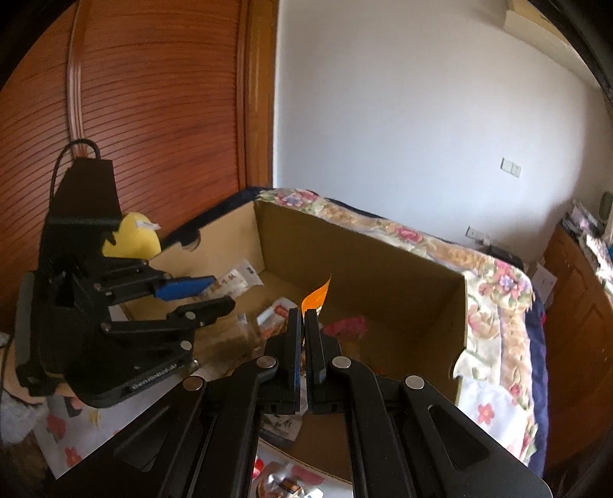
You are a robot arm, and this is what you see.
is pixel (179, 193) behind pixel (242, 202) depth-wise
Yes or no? No
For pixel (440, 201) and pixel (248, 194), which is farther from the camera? pixel (440, 201)
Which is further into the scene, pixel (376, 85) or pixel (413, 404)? pixel (376, 85)
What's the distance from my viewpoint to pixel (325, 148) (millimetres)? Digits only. 1785
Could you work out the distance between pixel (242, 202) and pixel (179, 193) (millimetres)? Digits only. 291
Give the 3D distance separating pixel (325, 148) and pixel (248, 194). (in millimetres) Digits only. 1037
